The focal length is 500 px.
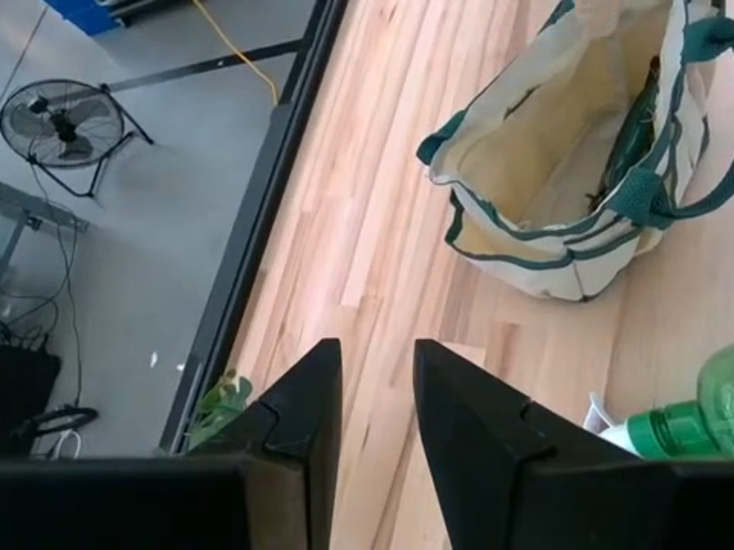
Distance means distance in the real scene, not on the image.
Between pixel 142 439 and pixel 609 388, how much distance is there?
1868 millimetres

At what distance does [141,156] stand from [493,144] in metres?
2.604

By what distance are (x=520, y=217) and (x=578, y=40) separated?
0.148 m

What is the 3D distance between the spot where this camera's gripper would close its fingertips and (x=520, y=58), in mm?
297

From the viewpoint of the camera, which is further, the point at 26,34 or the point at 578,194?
the point at 26,34

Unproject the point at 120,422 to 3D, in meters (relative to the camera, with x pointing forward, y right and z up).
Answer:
(1.923, -1.001, -0.597)

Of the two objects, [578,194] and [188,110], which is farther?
[188,110]

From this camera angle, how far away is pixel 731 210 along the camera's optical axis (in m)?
0.376

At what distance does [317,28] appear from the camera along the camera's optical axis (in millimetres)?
689

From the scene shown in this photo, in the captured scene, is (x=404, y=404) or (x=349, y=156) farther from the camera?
(x=349, y=156)

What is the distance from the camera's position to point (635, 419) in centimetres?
33.4

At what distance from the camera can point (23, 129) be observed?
2.265m

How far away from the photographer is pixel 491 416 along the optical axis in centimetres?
7.0

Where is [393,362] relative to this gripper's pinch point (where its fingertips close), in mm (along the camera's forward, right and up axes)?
(356, 21, -62)

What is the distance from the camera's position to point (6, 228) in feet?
7.976

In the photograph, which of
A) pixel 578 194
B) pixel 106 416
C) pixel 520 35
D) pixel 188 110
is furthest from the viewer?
pixel 188 110

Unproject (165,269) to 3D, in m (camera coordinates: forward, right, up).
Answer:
(2.120, -0.888, 0.023)

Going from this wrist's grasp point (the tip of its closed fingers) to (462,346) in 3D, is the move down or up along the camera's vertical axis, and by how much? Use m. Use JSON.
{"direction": "down", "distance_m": 0.042}

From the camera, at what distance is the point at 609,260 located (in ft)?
1.051

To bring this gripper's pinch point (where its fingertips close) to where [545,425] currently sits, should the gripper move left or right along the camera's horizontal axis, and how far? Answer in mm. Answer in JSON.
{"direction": "right", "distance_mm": 21}

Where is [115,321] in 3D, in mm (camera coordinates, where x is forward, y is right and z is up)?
(2167, -1145, -212)

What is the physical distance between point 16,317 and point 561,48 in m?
3.124

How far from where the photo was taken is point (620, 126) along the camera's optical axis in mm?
427

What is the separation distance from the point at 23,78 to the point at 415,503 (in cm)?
477.4

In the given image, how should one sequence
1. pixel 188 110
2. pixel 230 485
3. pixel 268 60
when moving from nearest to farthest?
pixel 230 485, pixel 268 60, pixel 188 110

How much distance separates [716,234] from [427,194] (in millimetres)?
243

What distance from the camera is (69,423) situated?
1.994 metres
